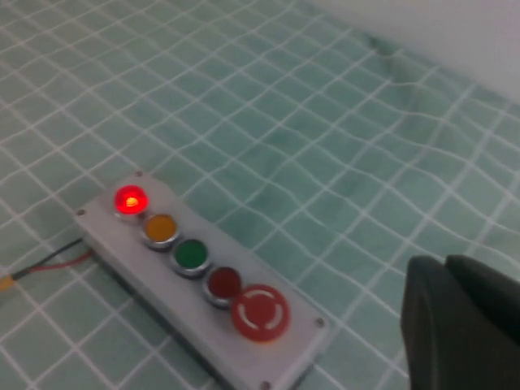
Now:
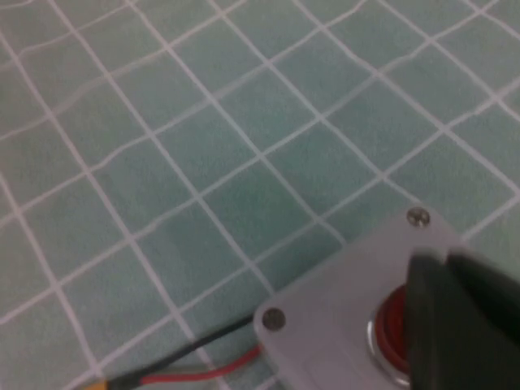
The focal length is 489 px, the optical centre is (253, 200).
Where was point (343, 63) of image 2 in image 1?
[132, 120]
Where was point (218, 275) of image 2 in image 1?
[66, 223]
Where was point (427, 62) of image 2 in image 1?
[175, 117]
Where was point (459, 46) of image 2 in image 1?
[191, 109]
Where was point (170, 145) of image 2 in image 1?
[35, 167]
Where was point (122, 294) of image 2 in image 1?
[13, 238]
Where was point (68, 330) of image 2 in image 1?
out of view
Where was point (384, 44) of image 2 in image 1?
[153, 110]
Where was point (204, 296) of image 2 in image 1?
[59, 233]
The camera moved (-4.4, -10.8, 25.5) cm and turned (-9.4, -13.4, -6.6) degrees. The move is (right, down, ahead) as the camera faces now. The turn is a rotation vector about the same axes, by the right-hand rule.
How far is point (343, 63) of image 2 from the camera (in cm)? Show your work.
Match in image 1: (132, 120)
Lens distortion: small
Corrected for the turn = (132, 120) rotated by (9.4, 13.4, 6.6) degrees = (261, 31)
Disparity in x = 261 - 343 = -82 px
Pixels from centre = 261 - 253 = 8 px
Depth = (focal length · move right - pixels from centre · move ahead) / disparity = (489 · (-4.4) - 8 · 25.5) / (-82) = (-2151.6 - 204) / (-82) = -2355.6 / (-82) = 28.7 cm
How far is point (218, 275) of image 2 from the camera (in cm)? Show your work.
Match in image 1: (66, 223)
Lens distortion: small
Corrected for the turn = (66, 223) rotated by (9.4, 13.4, 6.6) degrees = (191, 129)
Disparity in y = 129 - 275 = -146 px
Pixels from centre = 129 - 200 = -71 px
Depth = (focal length · move down - pixels from centre · move ahead) / disparity = (489 · (-10.8) - (-71) · 25.5) / (-146) = (-5281.2 - (-1810.5)) / (-146) = -3470.7 / (-146) = 23.8 cm
